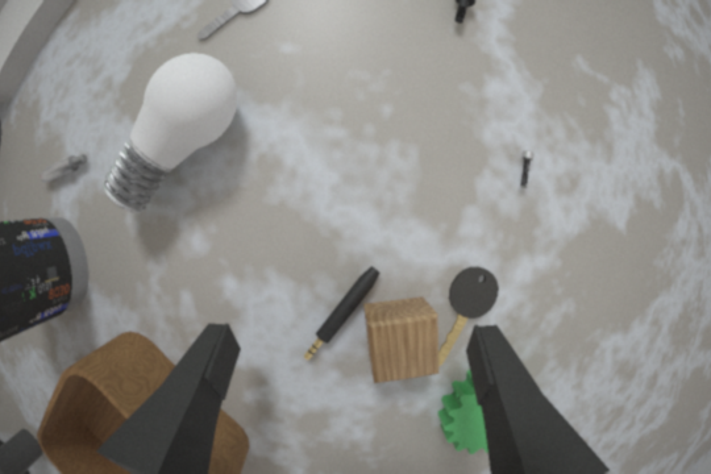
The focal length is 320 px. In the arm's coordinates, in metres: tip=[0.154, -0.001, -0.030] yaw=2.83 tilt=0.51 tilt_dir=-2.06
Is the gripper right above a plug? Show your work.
Plug: at (344, 310)
Spot straight below the gripper: (347, 312)
Gap right in the picture ≈ -0.002 m
Gap up in the picture ≈ 0.002 m
Picture right, in the arm's axes = (cos(yaw), sin(yaw)) = (cos(2.83), sin(2.83)) = (-0.952, 0.307)
Picture up, in the arm's axes = (-sin(yaw), cos(yaw)) = (-0.307, -0.952)
Move = gap right * picture right + gap up * picture up = -0.002 * (-0.952, 0.307) + 0.002 * (-0.307, -0.952) = (0.001, -0.003) m
New position = tip + move = (0.154, -0.001) + (0.001, -0.003) = (0.155, -0.004) m
Length of the move = sqrt(0.001^2 + (-0.003)^2) = 0.003 m
Lined up (within 0.02 m)? 0.003 < 0.02, so yes
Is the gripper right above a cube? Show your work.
Cube: at (402, 339)
Spot straight below the gripper: (347, 312)
Gap right in the picture ≈ 0.022 m
Gap up in the picture ≈ -0.006 m
Picture right, in the arm's axes = (cos(yaw), sin(yaw)) = (cos(2.83), sin(2.83)) = (-0.952, 0.307)
Picture up, in the arm's axes = (-sin(yaw), cos(yaw)) = (-0.307, -0.952)
Move = gap right * picture right + gap up * picture up = 0.022 * (-0.952, 0.307) + (-0.006) * (-0.307, -0.952) = (-0.019, 0.012) m
New position = tip + move = (0.154, -0.001) + (-0.019, 0.012) = (0.135, 0.011) m
Length of the move = sqrt((-0.019)^2 + 0.012^2) = 0.022 m
Lined up (within 0.02 m)? 0.022 >= 0.02, so no
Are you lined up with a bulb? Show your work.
Bulb: at (171, 127)
Spot straight below the gripper: (347, 312)
Gap right in the picture ≈ -0.067 m
Gap up in the picture ≈ 0.080 m
Picture right, in the arm's axes = (cos(yaw), sin(yaw)) = (cos(2.83), sin(2.83)) = (-0.952, 0.307)
Picture up, in the arm's axes = (-sin(yaw), cos(yaw)) = (-0.307, -0.952)
Move = gap right * picture right + gap up * picture up = -0.067 * (-0.952, 0.307) + 0.080 * (-0.307, -0.952) = (0.039, -0.097) m
New position = tip + move = (0.154, -0.001) + (0.039, -0.097) = (0.193, -0.098) m
Length of the move = sqrt(0.039^2 + (-0.097)^2) = 0.105 m
Lined up (within 0.02 m)? 0.105 >= 0.02, so no
